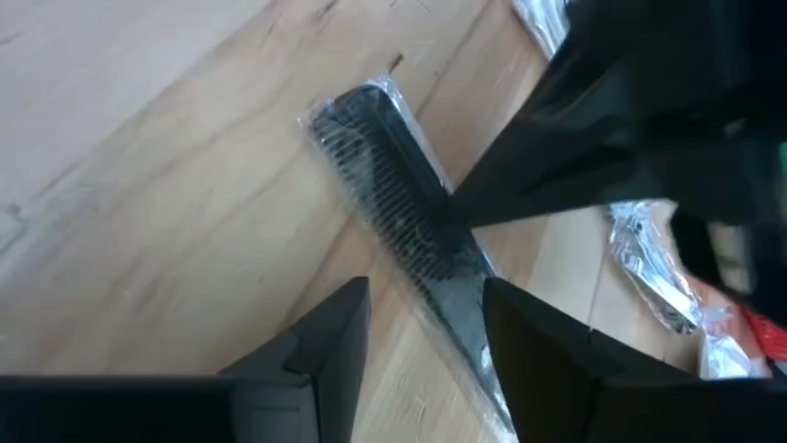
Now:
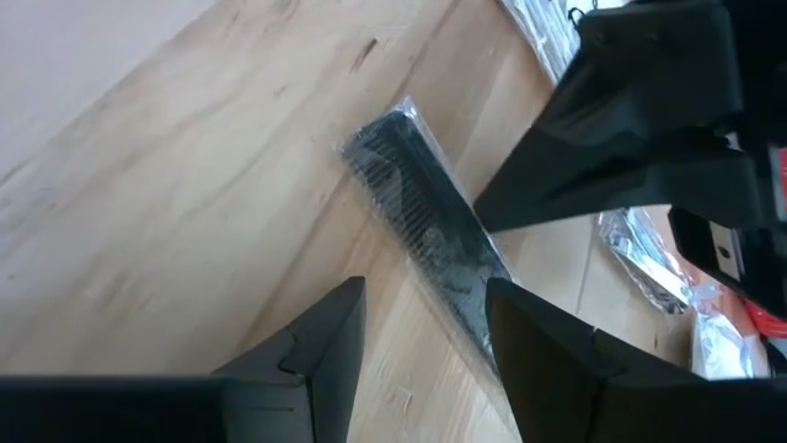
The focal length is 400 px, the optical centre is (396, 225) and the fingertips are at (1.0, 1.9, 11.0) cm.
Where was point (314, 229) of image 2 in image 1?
[337, 240]
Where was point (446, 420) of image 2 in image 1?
[458, 433]
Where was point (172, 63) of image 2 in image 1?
[210, 75]
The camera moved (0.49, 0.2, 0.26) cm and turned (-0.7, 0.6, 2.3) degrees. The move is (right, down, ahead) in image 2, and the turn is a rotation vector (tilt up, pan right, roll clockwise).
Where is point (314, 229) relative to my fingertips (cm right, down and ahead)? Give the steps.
In image 1: (337, 240)
Lens distortion: small
Corrected for the turn = (337, 240) rotated by (0.7, -0.6, -2.3) degrees = (333, 238)
Parallax in x = 333 - 314 = 19 px
Pixels from centre = 333 - 396 = -63 px
Depth = (focal length * move right - pixels from centre * move ahead) / parallax = (400 * 0.49 - (-63) * 0.26) / 19 = (196 - (-16.38)) / 19 = 212.38 / 19 = 11.2 cm
Right of the camera = (x - centre x) * depth / focal length = (314 - 396) * 11.2 / 400 = -2.3 cm
Down from the camera = (y - centre y) * depth / focal length = (229 - 225) * 11.2 / 400 = 0.1 cm
From the fingertips = (right, down, depth) - fingertips = (-2.3, 0.1, 11.2) - (1.0, 1.9, 11.0) = (-3.3, -1.8, 0.2) cm
Between the fingers? maybe
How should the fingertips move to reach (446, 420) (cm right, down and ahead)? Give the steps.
In image 1: (458, 433)
Lens distortion: small
Corrected for the turn = (458, 433) rotated by (0.7, -0.6, -2.3) degrees = (461, 424)
Parallax in x = 461 - 446 = 15 px
Pixels from centre = 461 - 396 = 65 px
Depth = (focal length * move right - pixels from centre * move ahead) / parallax = (400 * 0.49 - 65 * 0.26) / 15 = (196 - 16.9) / 15 = 179.1 / 15 = 11.9 cm
Right of the camera = (x - centre x) * depth / focal length = (446 - 396) * 11.9 / 400 = 1.5 cm
Down from the camera = (y - centre y) * depth / focal length = (420 - 225) * 11.9 / 400 = 5.8 cm
From the fingertips = (right, down, depth) - fingertips = (1.5, 5.8, 11.9) - (1.0, 1.9, 11.0) = (0.5, 3.9, 0.9) cm
Between the fingers? no
